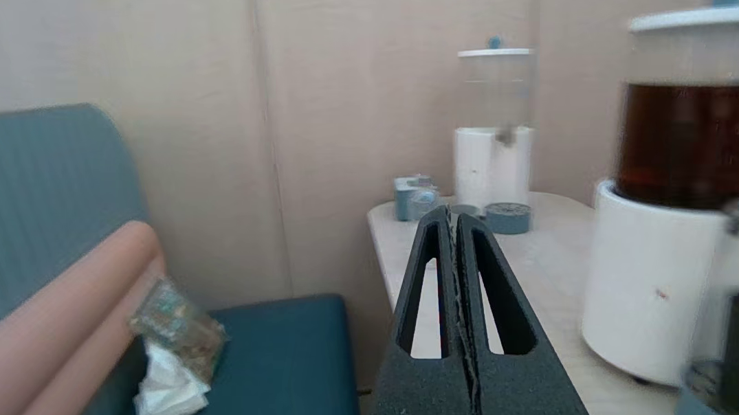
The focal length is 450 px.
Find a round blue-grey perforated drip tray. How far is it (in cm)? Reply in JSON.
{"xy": [506, 216], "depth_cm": 111.1}
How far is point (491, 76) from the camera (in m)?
1.217
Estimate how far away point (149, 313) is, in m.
1.011
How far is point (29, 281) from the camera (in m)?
0.774
